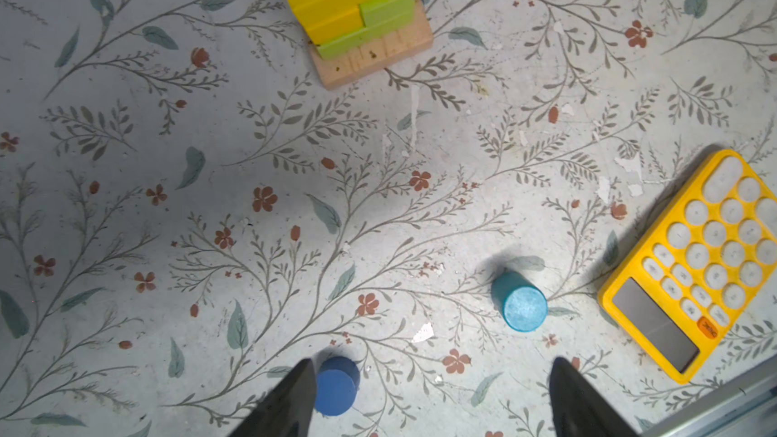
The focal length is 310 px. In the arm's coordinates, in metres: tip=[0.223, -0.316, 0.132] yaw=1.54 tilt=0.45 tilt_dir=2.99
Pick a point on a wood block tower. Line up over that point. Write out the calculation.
Wood block tower: at (355, 0)
Where the gripper would land: (419, 276)
Offset right in the picture ≈ -0.032 m
Offset up in the picture ≈ 0.145 m
Picture right, in the arm's axes = (cos(yaw), sin(yaw)) = (cos(1.54), sin(1.54)) = (0.031, 1.000)
Picture up, in the arm's axes = (-sin(yaw), cos(yaw)) = (-1.000, 0.031)
Move = offset right * picture right + offset up * picture up = -0.032 * (0.031, 1.000) + 0.145 * (-1.000, 0.031) = (-0.146, -0.028) m
New position = tip + move = (0.223, -0.316) + (-0.146, -0.028) = (0.077, -0.344) m
Distance to move = sqrt((-0.146)^2 + (-0.028)^2) = 0.149 m
Lined up before moving (within 0.02 m)? 0.149 >= 0.02, so no
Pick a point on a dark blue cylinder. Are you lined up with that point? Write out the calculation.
Dark blue cylinder: at (336, 385)
Where the gripper would land: (419, 276)
Offset right in the picture ≈ -0.054 m
Offset up in the picture ≈ -0.063 m
Picture right, in the arm's axes = (cos(yaw), sin(yaw)) = (cos(1.54), sin(1.54)) = (0.031, 1.000)
Picture up, in the arm's axes = (-sin(yaw), cos(yaw)) = (-1.000, 0.031)
Move = offset right * picture right + offset up * picture up = -0.054 * (0.031, 1.000) + (-0.063) * (-1.000, 0.031) = (0.061, -0.056) m
New position = tip + move = (0.223, -0.316) + (0.061, -0.056) = (0.284, -0.372) m
Distance to move = sqrt(0.061^2 + (-0.056)^2) = 0.083 m
Lined up (within 0.02 m)? 0.083 >= 0.02, so no
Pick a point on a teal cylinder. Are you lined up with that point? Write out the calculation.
Teal cylinder: at (519, 301)
Where the gripper would land: (419, 276)
Offset right in the picture ≈ 0.061 m
Offset up in the picture ≈ -0.008 m
Picture right, in the arm's axes = (cos(yaw), sin(yaw)) = (cos(1.54), sin(1.54)) = (0.031, 1.000)
Picture up, in the arm's axes = (-sin(yaw), cos(yaw)) = (-1.000, 0.031)
Move = offset right * picture right + offset up * picture up = 0.061 * (0.031, 1.000) + (-0.008) * (-1.000, 0.031) = (0.010, 0.061) m
New position = tip + move = (0.223, -0.316) + (0.010, 0.061) = (0.233, -0.255) m
Distance to move = sqrt(0.010^2 + 0.061^2) = 0.062 m
Lined up (within 0.02 m)? 0.062 >= 0.02, so no
